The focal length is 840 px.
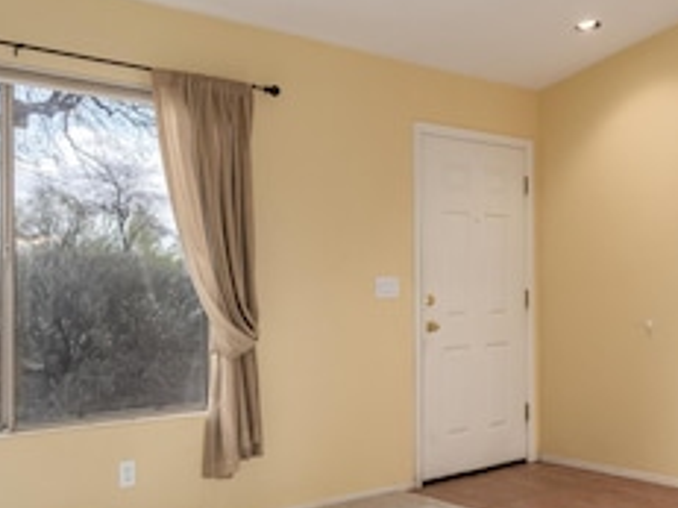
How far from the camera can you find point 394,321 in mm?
5170

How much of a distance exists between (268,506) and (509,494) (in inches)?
56.9

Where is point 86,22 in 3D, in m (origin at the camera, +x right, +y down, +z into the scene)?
(-1.14, -1.07, 4.14)

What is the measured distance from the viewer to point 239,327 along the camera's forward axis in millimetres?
4388

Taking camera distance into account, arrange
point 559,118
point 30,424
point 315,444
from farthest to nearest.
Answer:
point 559,118
point 315,444
point 30,424

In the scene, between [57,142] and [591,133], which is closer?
[57,142]

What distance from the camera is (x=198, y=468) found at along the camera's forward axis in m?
4.36

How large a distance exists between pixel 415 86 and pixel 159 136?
1756mm

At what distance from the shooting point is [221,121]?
440 cm

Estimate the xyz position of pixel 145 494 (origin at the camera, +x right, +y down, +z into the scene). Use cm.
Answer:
(-92, 118, 420)

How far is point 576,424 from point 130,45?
3648 millimetres

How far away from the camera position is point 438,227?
17.7 ft

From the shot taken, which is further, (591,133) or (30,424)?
(591,133)

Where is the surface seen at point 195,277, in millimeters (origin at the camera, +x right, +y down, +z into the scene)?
(-688, 123, 4297)

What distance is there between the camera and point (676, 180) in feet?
16.3

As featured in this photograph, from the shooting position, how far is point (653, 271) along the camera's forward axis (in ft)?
16.7

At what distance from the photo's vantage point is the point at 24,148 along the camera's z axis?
13.2ft

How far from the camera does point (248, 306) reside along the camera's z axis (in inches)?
175

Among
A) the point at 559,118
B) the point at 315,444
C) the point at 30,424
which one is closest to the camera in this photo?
the point at 30,424

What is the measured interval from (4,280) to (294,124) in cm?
171

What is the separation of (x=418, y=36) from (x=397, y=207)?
101cm

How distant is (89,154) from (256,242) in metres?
0.94

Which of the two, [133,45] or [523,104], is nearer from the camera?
[133,45]
